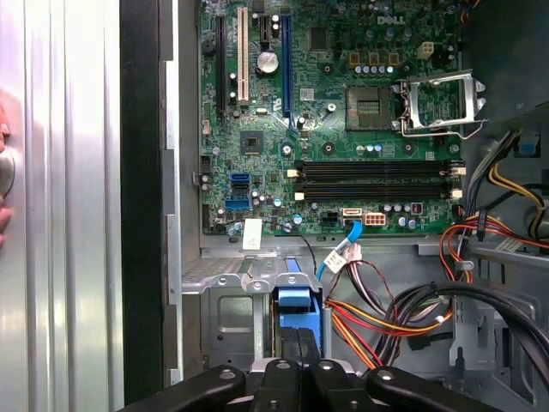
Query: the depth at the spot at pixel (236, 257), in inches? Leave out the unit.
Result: 12.2
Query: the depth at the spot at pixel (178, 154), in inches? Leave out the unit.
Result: 6.6
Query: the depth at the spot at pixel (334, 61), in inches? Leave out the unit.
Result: 12.6
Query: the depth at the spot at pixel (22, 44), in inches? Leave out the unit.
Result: 13.2
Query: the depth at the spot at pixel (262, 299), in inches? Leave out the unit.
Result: 7.1
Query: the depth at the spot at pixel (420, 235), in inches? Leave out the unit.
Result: 12.9
